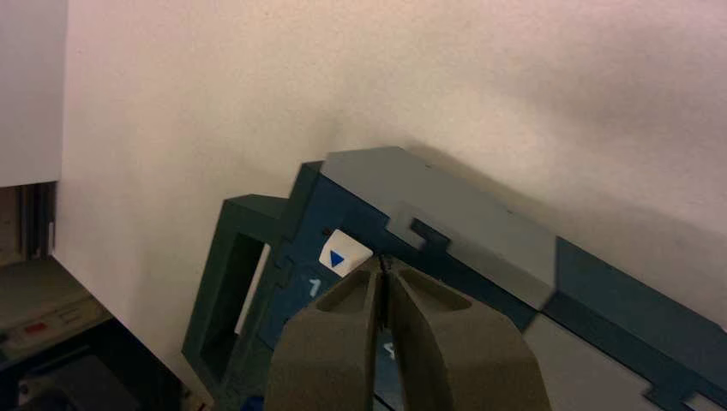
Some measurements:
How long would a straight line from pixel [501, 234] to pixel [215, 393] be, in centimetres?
19.0 cm

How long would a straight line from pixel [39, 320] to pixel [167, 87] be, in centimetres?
145.8 cm

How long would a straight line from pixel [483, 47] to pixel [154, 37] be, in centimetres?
28.8 cm

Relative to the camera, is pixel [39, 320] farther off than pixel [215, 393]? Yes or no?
yes

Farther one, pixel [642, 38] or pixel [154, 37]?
pixel [154, 37]

